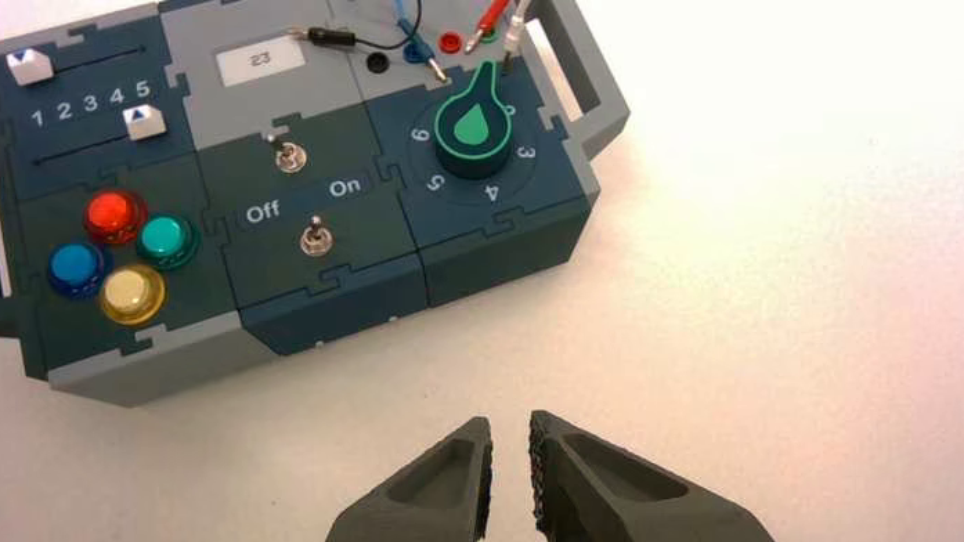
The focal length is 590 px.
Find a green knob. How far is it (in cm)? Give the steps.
Position in the image: (473, 120)
Edges: (473, 78), (473, 179)
Size in pixels = 179 − 78 = 101 px
Physical size ≈ 5.6 cm
Distance = focal length × physical size ÷ size in pixels = 590 × 5.6 ÷ 101 = 32.7 cm
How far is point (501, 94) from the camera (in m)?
0.345
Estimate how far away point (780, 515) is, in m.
0.372
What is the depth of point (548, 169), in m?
0.333
